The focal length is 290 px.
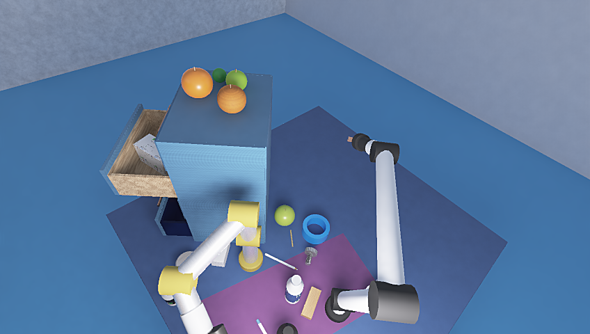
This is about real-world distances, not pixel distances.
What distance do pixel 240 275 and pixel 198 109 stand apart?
59.7 centimetres

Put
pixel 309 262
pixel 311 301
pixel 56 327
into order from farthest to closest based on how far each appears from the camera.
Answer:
pixel 56 327 → pixel 309 262 → pixel 311 301

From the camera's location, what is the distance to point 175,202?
1142 millimetres

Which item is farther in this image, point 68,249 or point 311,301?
point 68,249

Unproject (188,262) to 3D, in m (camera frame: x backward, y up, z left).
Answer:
(-0.686, -0.229, 0.255)

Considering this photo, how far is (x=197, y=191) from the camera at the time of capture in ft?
2.785

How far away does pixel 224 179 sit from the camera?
80.7 centimetres

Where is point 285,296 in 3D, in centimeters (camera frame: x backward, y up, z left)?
(-96.8, -43.8, 3.2)

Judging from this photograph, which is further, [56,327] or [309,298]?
[56,327]

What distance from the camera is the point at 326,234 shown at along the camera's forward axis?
110.1 cm

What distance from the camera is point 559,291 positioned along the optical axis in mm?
1763

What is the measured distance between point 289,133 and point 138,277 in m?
1.170

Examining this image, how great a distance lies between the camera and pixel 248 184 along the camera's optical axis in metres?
0.824

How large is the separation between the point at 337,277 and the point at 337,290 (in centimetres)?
15.9

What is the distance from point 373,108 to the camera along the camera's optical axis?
9.275 feet

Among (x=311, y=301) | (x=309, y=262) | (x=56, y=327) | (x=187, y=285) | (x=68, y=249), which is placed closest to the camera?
(x=187, y=285)

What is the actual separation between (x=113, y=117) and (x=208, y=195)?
209.6 centimetres

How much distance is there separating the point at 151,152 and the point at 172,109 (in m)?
0.203

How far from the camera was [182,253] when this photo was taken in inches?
40.14

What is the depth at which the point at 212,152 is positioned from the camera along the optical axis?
2.373 ft

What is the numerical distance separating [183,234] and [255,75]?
641mm

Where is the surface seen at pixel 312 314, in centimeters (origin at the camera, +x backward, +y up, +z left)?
(-93.9, -48.2, -5.6)
